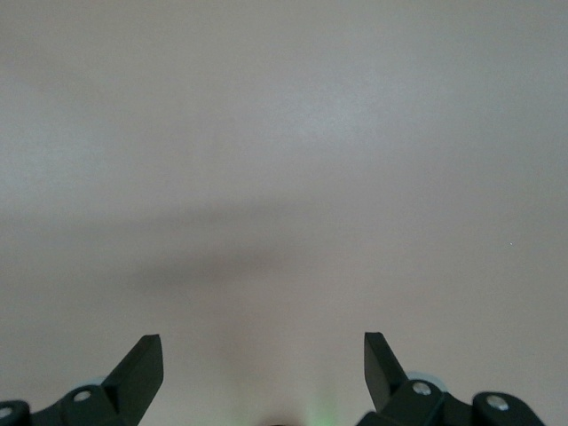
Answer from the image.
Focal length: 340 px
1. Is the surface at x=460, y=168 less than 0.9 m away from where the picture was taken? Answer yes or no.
Yes
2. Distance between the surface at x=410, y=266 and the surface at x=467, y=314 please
About 0.146 m, straight-line.
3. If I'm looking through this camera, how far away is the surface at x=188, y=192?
The depth is 0.612 m.
